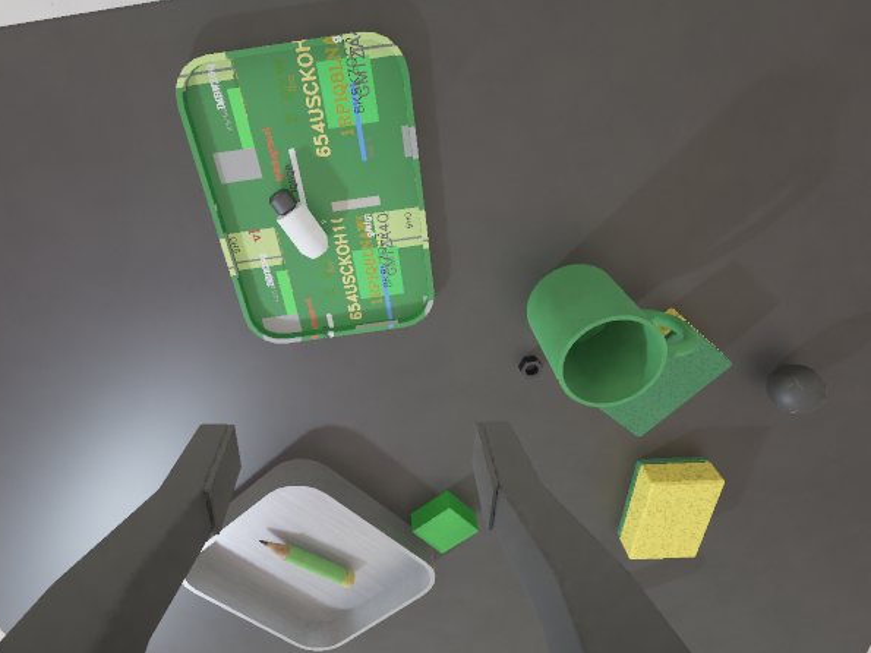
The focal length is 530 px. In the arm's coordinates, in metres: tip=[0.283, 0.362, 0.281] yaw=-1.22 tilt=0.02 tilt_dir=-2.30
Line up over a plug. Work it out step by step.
Plug: pixel (299, 224)
Spot straight below the gripper: (369, 154)
Gap right in the picture ≈ -0.046 m
Gap up in the picture ≈ -0.041 m
Picture right, in the arm's axes = (cos(yaw), sin(yaw)) = (cos(-1.22), sin(-1.22)) = (0.344, -0.939)
Picture up, in the arm's axes = (-sin(yaw), cos(yaw)) = (0.939, 0.344)
Move = gap right × picture right + gap up × picture up = -0.046 × (0.344, -0.939) + (-0.041) × (0.939, 0.344) = (-0.054, 0.029) m
New position = tip + move = (0.283, 0.362) + (-0.054, 0.029) = (0.229, 0.391) m
Distance to move = √((-0.054)² + 0.029²) = 0.061 m
Lined up already (within 0.02 m)? 0.061 ≥ 0.02, so no
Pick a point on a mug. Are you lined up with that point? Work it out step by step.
Mug: pixel (606, 349)
Spot straight below the gripper: (369, 154)
Gap right in the picture ≈ 0.176 m
Gap up in the picture ≈ -0.137 m
Picture right, in the arm's axes = (cos(yaw), sin(yaw)) = (cos(-1.22), sin(-1.22)) = (0.344, -0.939)
Picture up, in the arm's axes = (-sin(yaw), cos(yaw)) = (0.939, 0.344)
Move = gap right × picture right + gap up × picture up = 0.176 × (0.344, -0.939) + (-0.137) × (0.939, 0.344) = (-0.068, -0.212) m
New position = tip + move = (0.283, 0.362) + (-0.068, -0.212) = (0.215, 0.150) m
Distance to move = √((-0.068)² + (-0.212)²) = 0.223 m
Lined up (within 0.02 m)? 0.223 ≥ 0.02, so no
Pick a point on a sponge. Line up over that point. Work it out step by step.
Sponge: pixel (671, 384)
Spot straight below the gripper: (369, 154)
Gap right in the picture ≈ 0.233 m
Gap up in the picture ≈ -0.168 m
Picture right, in the arm's axes = (cos(yaw), sin(yaw)) = (cos(-1.22), sin(-1.22)) = (0.344, -0.939)
Picture up, in the arm's axes = (-sin(yaw), cos(yaw)) = (0.939, 0.344)
Move = gap right × picture right + gap up × picture up = 0.233 × (0.344, -0.939) + (-0.168) × (0.939, 0.344) = (-0.078, -0.277) m
New position = tip + move = (0.283, 0.362) + (-0.078, -0.277) = (0.205, 0.085) m
Distance to move = √((-0.078)² + (-0.277)²) = 0.288 m
Lined up already (within 0.02 m)? 0.288 ≥ 0.02, so no
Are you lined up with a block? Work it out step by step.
Block: pixel (444, 521)
Spot straight below the gripper: (369, 154)
Gap right in the picture ≈ 0.064 m
Gap up in the picture ≈ -0.324 m
Picture right, in the arm's axes = (cos(yaw), sin(yaw)) = (cos(-1.22), sin(-1.22)) = (0.344, -0.939)
Picture up, in the arm's axes = (-sin(yaw), cos(yaw)) = (0.939, 0.344)
Move = gap right × picture right + gap up × picture up = 0.064 × (0.344, -0.939) + (-0.324) × (0.939, 0.344) = (-0.282, -0.172) m
New position = tip + move = (0.283, 0.362) + (-0.282, -0.172) = (0.001, 0.190) m
Distance to move = √((-0.282)² + (-0.172)²) = 0.330 m
Lined up (within 0.02 m)? 0.330 ≥ 0.02, so no
